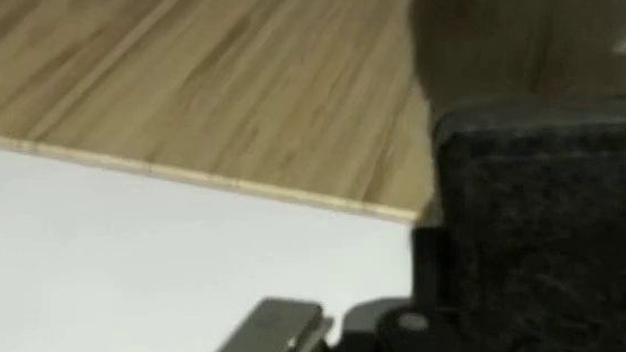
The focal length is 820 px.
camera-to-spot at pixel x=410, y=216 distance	21.6 in
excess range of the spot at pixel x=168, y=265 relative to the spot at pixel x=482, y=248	14.5 in
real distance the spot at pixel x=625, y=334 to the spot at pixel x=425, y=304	1.9 in
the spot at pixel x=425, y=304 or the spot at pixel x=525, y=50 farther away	The spot at pixel x=525, y=50
